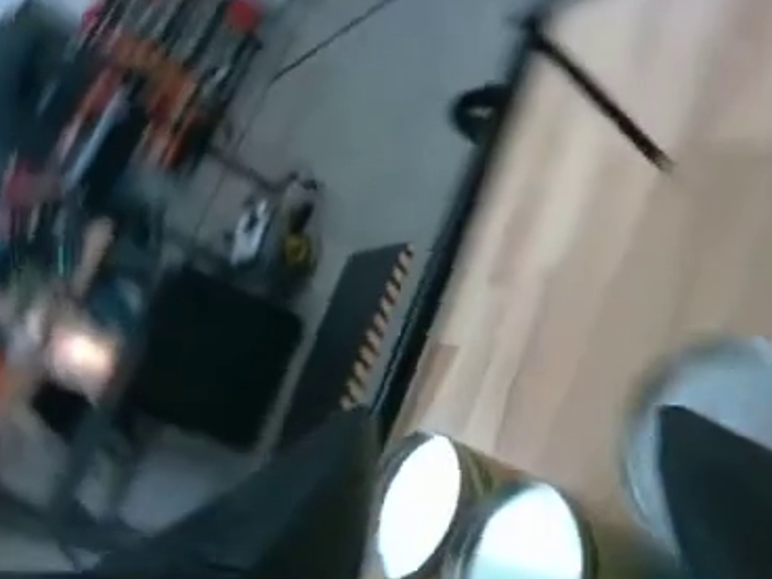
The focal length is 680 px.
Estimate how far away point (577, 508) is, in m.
0.244
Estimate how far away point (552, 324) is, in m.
0.497
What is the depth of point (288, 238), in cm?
334.3
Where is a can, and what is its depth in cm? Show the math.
Position in the image: (435, 475)
Edge pixels: (379, 565), (465, 445)
Span in the image = sqrt((465 - 379)^2 + (565 - 445)^2) = 148 px
Real span: about 6.5 cm
Distance from the camera = focal length * real span / span in the image = 680 * 6.5 / 148 = 29.9 cm
